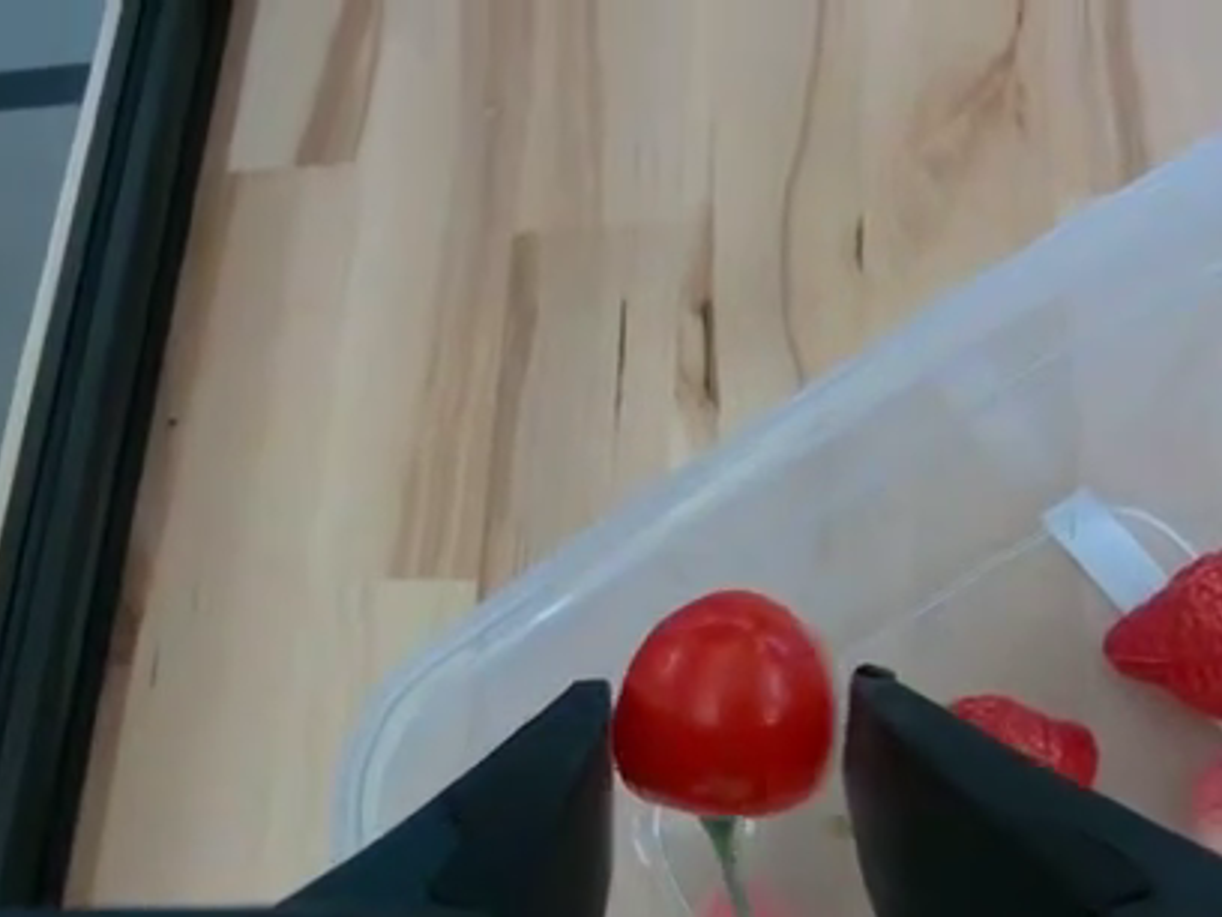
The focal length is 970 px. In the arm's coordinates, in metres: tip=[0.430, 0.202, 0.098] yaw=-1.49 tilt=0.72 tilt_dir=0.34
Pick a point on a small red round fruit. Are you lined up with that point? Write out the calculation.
Small red round fruit: pixel (726, 702)
Where the gripper would land, going straight down: (722, 718)
Error right in the image: about 0.001 m
Error up in the image: about 0.000 m
Image right, in the arm's axes = (cos(yaw), sin(yaw)) = (cos(-1.49), sin(-1.49)) = (0.081, -0.997)
Image up, in the arm's axes = (-sin(yaw), cos(yaw)) = (0.997, 0.081)
Move = error right * image right + error up * image up = 0.001 * (0.081, -0.997) + 0.000 * (0.997, 0.081) = (0.000, -0.001) m
Goal = tip + move = (0.430, 0.202) + (0.000, -0.001) = (0.430, 0.201) m
Distance to move = sqrt(0.000^2 + (-0.001)^2) = 0.001 m
Lined up (within 0.02 m)? 0.001 < 0.02, so yes
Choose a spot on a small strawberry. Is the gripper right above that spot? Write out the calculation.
Small strawberry: pixel (1211, 642)
Where the gripper would land, going straight down: (722, 718)
Error right in the image: about 0.076 m
Error up in the image: about 0.022 m
Image right, in the arm's axes = (cos(yaw), sin(yaw)) = (cos(-1.49), sin(-1.49)) = (0.081, -0.997)
Image up, in the arm's axes = (-sin(yaw), cos(yaw)) = (0.997, 0.081)
Move = error right * image right + error up * image up = 0.076 * (0.081, -0.997) + 0.022 * (0.997, 0.081) = (0.028, -0.074) m
Goal = tip + move = (0.430, 0.202) + (0.028, -0.074) = (0.458, 0.128) m
Distance to move = sqrt(0.028^2 + (-0.074)^2) = 0.079 m
Lined up (within 0.02 m)? 0.079 >= 0.02, so no
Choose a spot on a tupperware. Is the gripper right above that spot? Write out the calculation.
Tupperware: pixel (1085, 376)
Where the gripper would land, going straight down: (722, 718)
Error right in the image: about 0.069 m
Error up in the image: about 0.087 m
Image right, in the arm's axes = (cos(yaw), sin(yaw)) = (cos(-1.49), sin(-1.49)) = (0.081, -0.997)
Image up, in the arm's axes = (-sin(yaw), cos(yaw)) = (0.997, 0.081)
Move = error right * image right + error up * image up = 0.069 * (0.081, -0.997) + 0.087 * (0.997, 0.081) = (0.092, -0.062) m
Goal = tip + move = (0.430, 0.202) + (0.092, -0.062) = (0.522, 0.140) m
Distance to move = sqrt(0.092^2 + (-0.062)^2) = 0.111 m
Lined up (within 0.02 m)? 0.111 >= 0.02, so no
